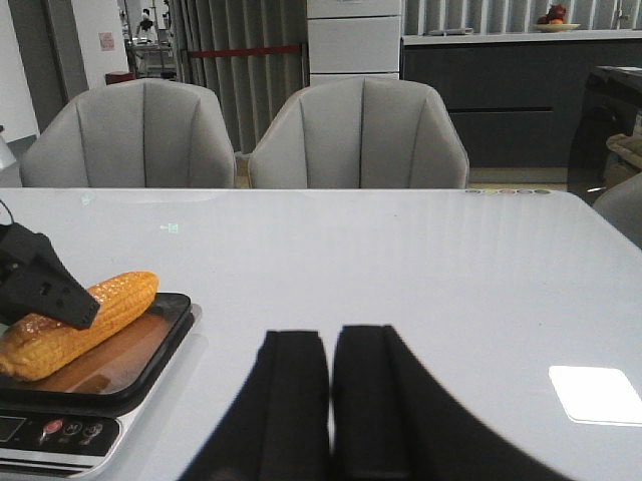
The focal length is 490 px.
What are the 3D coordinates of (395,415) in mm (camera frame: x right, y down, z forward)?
(13, 32, 84)

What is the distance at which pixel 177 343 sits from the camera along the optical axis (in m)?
0.42

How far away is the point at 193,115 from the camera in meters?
1.15

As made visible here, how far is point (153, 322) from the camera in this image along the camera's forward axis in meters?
0.43

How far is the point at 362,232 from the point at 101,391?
421 mm

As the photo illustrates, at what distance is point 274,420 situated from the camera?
0.256ft

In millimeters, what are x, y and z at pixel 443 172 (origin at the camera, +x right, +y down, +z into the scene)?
(257, -115, 1012)

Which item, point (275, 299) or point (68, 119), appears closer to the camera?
point (275, 299)

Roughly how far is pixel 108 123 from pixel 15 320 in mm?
909

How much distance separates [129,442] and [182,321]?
107mm

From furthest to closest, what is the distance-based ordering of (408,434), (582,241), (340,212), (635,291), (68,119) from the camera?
1. (68,119)
2. (340,212)
3. (582,241)
4. (635,291)
5. (408,434)

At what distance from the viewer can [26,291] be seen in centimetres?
32.8

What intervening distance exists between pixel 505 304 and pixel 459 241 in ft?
0.53

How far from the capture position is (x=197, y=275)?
59.2cm

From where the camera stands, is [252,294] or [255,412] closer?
[255,412]

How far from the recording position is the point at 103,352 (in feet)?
1.28

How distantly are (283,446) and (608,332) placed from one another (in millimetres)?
477

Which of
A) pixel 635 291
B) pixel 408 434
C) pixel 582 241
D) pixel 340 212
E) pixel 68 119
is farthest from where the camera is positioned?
pixel 68 119

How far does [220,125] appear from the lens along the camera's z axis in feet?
3.68

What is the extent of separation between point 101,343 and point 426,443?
38.8 cm

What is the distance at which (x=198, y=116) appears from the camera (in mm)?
1137

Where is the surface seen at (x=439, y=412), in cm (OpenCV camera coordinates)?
(1.9, 2.9, 7.7)

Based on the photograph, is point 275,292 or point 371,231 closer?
point 275,292
